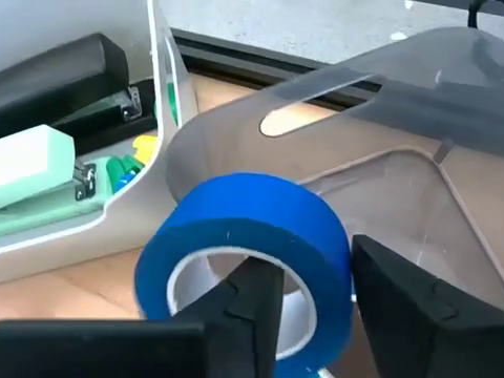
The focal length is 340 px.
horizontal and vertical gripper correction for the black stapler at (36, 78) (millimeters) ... 146 to the left / 49 up
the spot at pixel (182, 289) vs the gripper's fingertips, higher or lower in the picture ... lower
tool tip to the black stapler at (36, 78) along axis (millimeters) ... 99
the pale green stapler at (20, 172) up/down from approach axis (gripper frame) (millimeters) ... 5 up
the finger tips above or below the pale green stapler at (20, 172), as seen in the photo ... below
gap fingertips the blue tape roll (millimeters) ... 34
